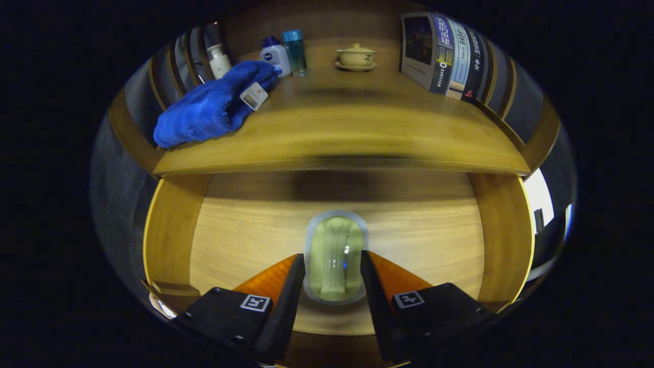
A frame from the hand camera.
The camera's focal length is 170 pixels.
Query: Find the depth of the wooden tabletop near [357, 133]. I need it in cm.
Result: ~14.2 centimeters
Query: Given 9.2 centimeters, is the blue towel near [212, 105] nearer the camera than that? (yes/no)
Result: No
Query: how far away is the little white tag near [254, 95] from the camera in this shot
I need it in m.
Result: ~0.175 meters
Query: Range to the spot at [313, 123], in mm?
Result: ~155 millimeters
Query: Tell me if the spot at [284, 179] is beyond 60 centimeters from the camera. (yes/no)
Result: No
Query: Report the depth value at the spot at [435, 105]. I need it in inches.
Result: ~6.9 inches
